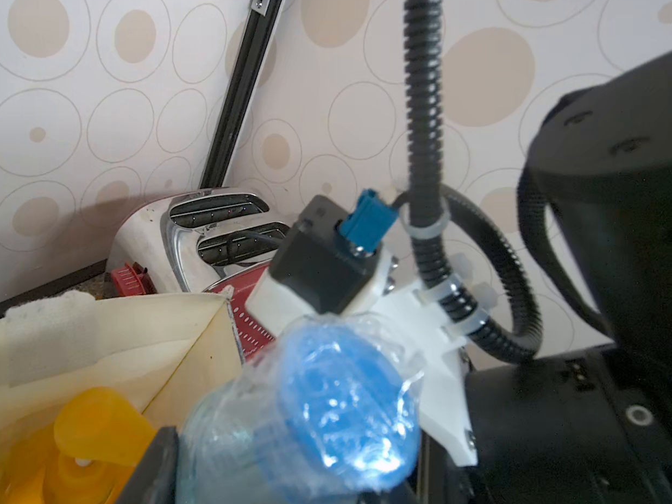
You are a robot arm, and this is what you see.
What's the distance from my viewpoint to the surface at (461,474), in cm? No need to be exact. 14 centimeters
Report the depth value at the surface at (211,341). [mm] 209 millimeters
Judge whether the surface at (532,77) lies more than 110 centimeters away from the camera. no
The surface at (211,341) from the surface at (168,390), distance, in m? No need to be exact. 0.05 meters
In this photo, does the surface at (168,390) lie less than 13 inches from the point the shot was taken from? yes
